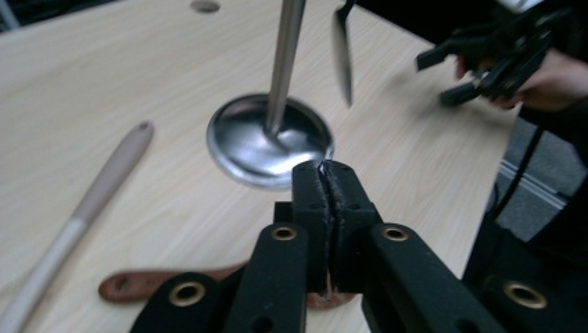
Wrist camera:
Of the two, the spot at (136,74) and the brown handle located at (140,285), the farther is the spot at (136,74).
